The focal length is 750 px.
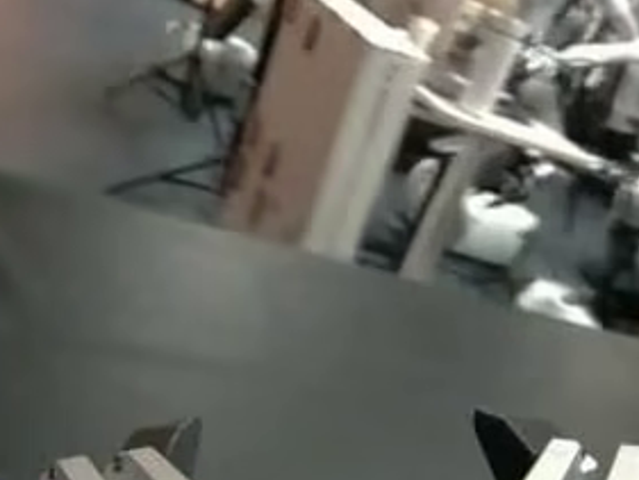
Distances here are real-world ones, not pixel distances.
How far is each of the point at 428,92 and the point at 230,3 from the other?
2.644 meters

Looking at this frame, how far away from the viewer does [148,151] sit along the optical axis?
9.983 ft

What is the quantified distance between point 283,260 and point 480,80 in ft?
3.186

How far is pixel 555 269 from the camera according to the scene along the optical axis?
3448 millimetres

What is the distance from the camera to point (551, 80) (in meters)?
2.727

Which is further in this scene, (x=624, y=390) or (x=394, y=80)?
(x=394, y=80)

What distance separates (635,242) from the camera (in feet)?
7.296

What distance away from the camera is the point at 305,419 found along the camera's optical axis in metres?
0.441

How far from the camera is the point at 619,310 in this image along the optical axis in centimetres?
230.8

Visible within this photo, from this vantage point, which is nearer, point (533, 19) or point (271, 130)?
point (271, 130)

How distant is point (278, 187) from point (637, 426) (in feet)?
3.792

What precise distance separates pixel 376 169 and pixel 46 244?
37.68 inches

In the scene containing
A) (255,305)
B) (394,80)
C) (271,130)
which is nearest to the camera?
(255,305)

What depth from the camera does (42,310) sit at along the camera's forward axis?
1.440 ft

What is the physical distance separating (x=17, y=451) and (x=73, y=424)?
0.110ft

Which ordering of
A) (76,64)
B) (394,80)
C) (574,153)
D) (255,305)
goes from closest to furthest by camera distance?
1. (255,305)
2. (394,80)
3. (574,153)
4. (76,64)

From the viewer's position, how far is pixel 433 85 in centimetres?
160.5

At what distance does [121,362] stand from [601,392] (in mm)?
402

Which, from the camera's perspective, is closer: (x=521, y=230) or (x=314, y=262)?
(x=314, y=262)

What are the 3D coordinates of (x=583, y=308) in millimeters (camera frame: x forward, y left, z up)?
(2286, -807, -209)

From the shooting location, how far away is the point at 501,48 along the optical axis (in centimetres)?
141.7

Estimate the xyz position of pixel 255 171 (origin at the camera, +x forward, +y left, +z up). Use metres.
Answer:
(1.893, 0.162, 0.171)

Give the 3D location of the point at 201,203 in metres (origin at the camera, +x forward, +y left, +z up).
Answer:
(2.736, 0.434, 0.132)
